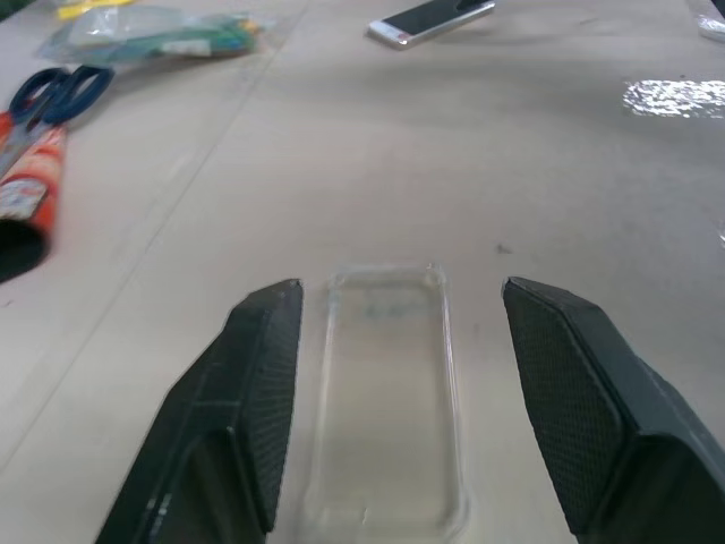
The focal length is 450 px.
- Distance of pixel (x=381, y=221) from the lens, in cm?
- Depth: 24.4 centimeters.
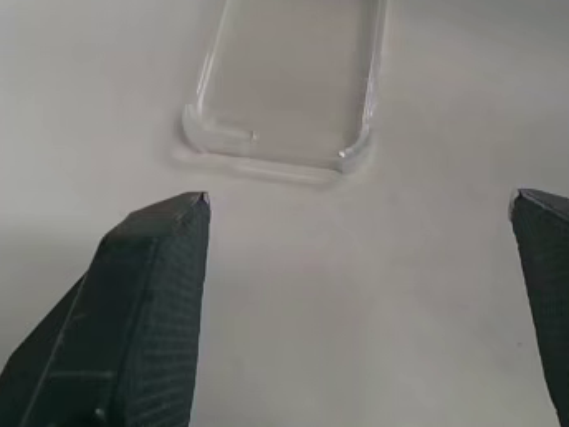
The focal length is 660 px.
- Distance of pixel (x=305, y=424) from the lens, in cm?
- Depth: 13.7 centimeters.
